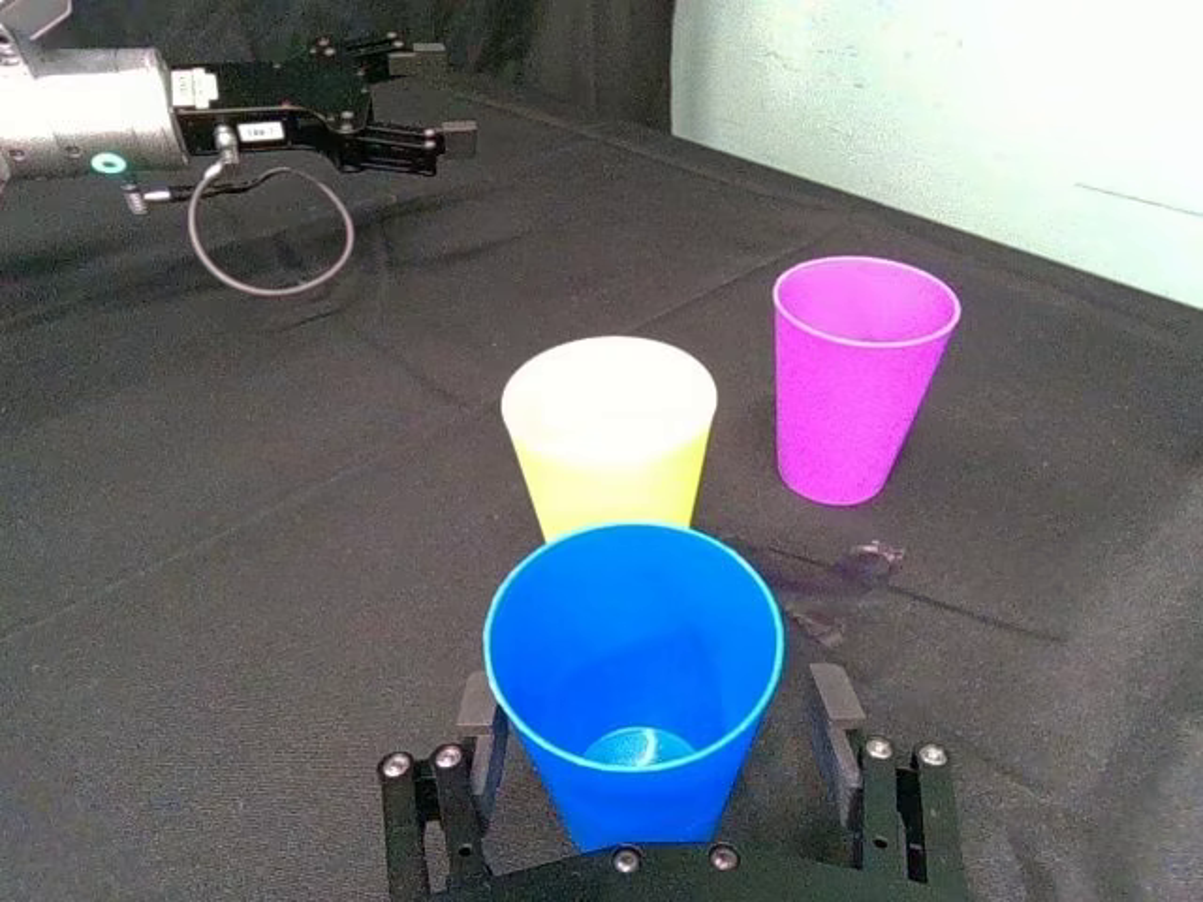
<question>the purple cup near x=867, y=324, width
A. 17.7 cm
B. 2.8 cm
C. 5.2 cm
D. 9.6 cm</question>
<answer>C</answer>
